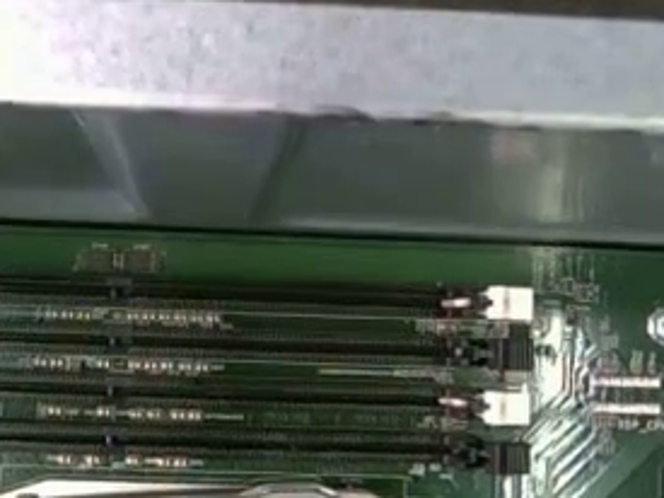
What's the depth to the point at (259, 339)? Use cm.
The camera is separated from the point at (259, 339) by 20.0 cm.
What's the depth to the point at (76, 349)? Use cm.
The camera is separated from the point at (76, 349) by 19.5 cm.
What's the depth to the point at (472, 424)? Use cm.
The camera is separated from the point at (472, 424) by 20.0 cm.
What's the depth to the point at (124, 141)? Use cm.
The camera is separated from the point at (124, 141) by 12.3 cm.
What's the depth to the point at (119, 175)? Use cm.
The camera is separated from the point at (119, 175) by 15.8 cm.
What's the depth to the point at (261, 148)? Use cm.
The camera is separated from the point at (261, 148) by 12.4 cm.
